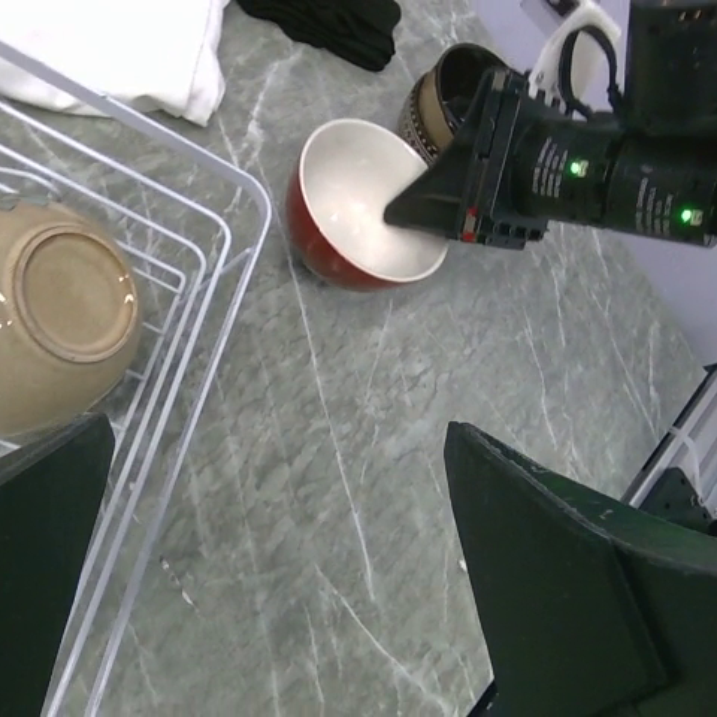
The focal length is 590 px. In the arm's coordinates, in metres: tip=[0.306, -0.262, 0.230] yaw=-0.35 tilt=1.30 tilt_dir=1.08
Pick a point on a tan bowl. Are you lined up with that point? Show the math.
Tan bowl: at (5, 302)
Spot straight below the gripper: (118, 520)
Offset right in the picture ≈ -0.073 m
Offset up in the picture ≈ 0.064 m
Picture right, in the arm's axes = (cos(yaw), sin(yaw)) = (cos(-0.35), sin(-0.35)) = (0.939, -0.343)
Picture up, in the arm's axes = (-sin(yaw), cos(yaw)) = (0.343, 0.939)
Move = offset right · picture right + offset up · picture up = -0.073 · (0.939, -0.343) + 0.064 · (0.343, 0.939) = (-0.047, 0.085) m
Goal = tip + move = (0.306, -0.262) + (-0.047, 0.085) = (0.259, -0.177) m
Length of the move = √((-0.047)² + 0.085²) = 0.097 m
Lined up (within 0.02 m)? 0.097 ≥ 0.02, so no
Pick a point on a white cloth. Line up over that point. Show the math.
White cloth: at (130, 51)
Spot straight below the gripper: (118, 520)
Offset right in the picture ≈ -0.040 m (as if seen from straight overhead; perspective puts the point's pixel right of the landing spot)
Offset up in the picture ≈ 0.293 m
Picture right, in the arm's axes = (cos(yaw), sin(yaw)) = (cos(-0.35), sin(-0.35)) = (0.939, -0.343)
Picture up, in the arm's axes = (-sin(yaw), cos(yaw)) = (0.343, 0.939)
Move = offset right · picture right + offset up · picture up = -0.040 · (0.939, -0.343) + 0.293 · (0.343, 0.939) = (0.063, 0.289) m
Goal = tip + move = (0.306, -0.262) + (0.063, 0.289) = (0.369, 0.027) m
Length of the move = √(0.063² + 0.289²) = 0.296 m
Lined up before the move (within 0.02 m)? 0.296 ≥ 0.02, so no
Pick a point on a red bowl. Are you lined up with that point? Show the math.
Red bowl: at (353, 168)
Spot straight below the gripper: (118, 520)
Offset right in the picture ≈ 0.118 m
Offset up in the picture ≈ 0.244 m
Picture right, in the arm's axes = (cos(yaw), sin(yaw)) = (cos(-0.35), sin(-0.35)) = (0.939, -0.343)
Picture up, in the arm's axes = (-sin(yaw), cos(yaw)) = (0.343, 0.939)
Move = offset right · picture right + offset up · picture up = 0.118 · (0.939, -0.343) + 0.244 · (0.343, 0.939) = (0.194, 0.189) m
Goal = tip + move = (0.306, -0.262) + (0.194, 0.189) = (0.500, -0.073) m
Length of the move = √(0.194² + 0.189²) = 0.271 m
Lined up (within 0.02 m)? 0.271 ≥ 0.02, so no
